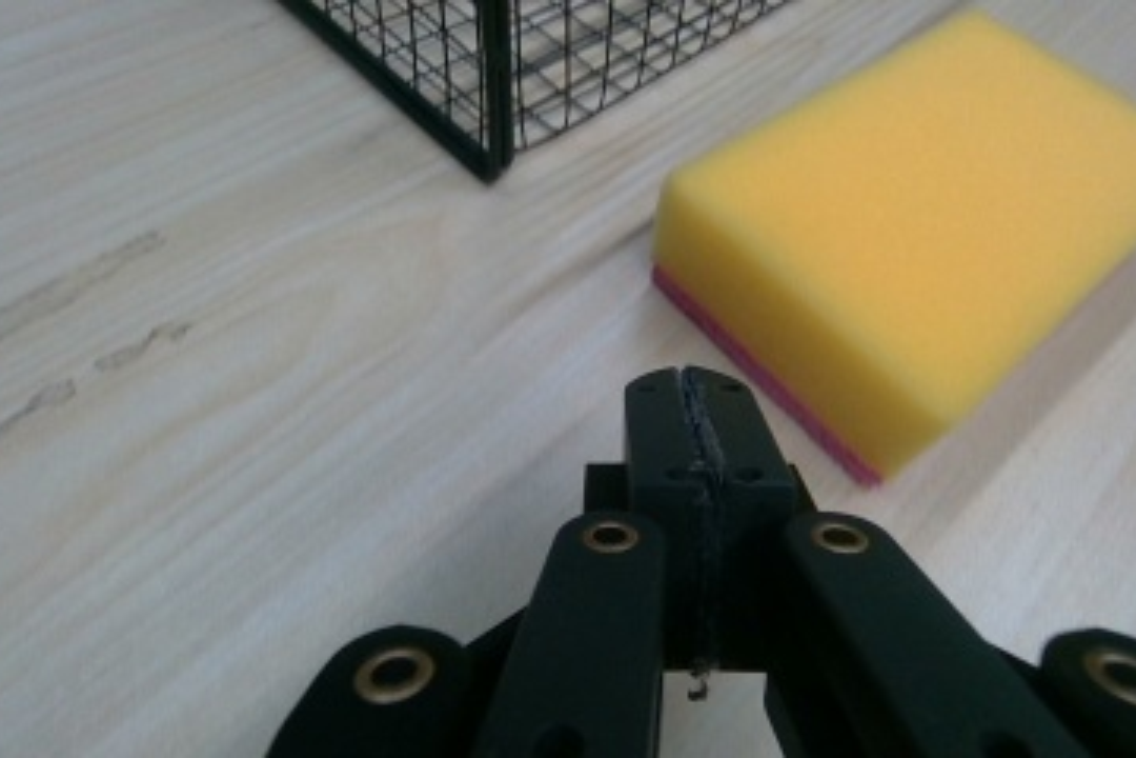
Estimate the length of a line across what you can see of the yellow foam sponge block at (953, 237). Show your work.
Physical span ≈ 6.8 cm
Edge pixels: (818, 99), (1045, 332)
Apparent span = √((1045 − 818)² + (332 − 99)²) = 325 px
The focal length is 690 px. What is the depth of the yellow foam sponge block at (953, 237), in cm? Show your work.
Distance = focal length × physical span ÷ apparent span = 690 × 6.8 ÷ 325 = 14.4 cm
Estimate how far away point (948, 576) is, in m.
0.130
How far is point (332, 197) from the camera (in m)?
0.164
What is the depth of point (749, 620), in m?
0.077
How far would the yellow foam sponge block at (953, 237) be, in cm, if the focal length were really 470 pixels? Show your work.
Distance = focal length × physical span ÷ apparent span = 470 × 6.8 ÷ 325 = 9.8 cm
